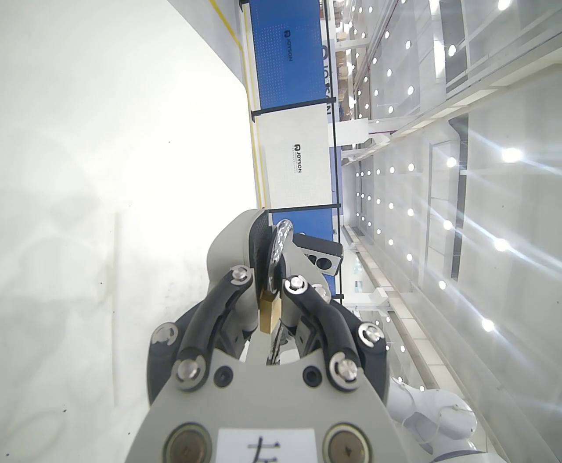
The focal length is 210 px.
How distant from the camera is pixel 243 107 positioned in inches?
22.56

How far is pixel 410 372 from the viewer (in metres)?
4.079

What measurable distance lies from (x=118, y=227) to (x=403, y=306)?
6.157 m

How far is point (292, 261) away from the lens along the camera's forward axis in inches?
4.44

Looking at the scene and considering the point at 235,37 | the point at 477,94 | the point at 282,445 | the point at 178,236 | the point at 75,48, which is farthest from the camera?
the point at 477,94

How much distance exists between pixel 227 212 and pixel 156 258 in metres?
0.227

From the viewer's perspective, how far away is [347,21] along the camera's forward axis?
4.907 meters

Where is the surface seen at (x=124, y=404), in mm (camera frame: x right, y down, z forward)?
(-155, 179, 203)

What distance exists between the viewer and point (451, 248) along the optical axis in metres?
3.970

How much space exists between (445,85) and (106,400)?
5.498 metres

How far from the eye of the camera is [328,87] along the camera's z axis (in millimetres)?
2396

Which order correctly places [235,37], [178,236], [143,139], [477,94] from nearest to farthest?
[143,139], [178,236], [235,37], [477,94]

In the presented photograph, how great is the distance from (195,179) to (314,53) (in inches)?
112.97

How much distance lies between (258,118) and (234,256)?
291.5cm

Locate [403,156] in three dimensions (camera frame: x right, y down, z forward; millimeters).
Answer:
(3299, -1910, 5186)

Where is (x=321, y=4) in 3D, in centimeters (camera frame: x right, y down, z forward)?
(57.2, -273.4, 231.4)

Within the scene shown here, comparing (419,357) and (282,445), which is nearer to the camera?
(282,445)

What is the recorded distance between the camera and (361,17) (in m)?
4.881

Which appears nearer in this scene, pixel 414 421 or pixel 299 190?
pixel 414 421

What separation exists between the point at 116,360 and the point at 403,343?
5810 mm

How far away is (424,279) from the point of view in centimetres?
469.5

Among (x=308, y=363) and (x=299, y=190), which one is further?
(x=299, y=190)

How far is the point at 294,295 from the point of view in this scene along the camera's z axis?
0.277 feet
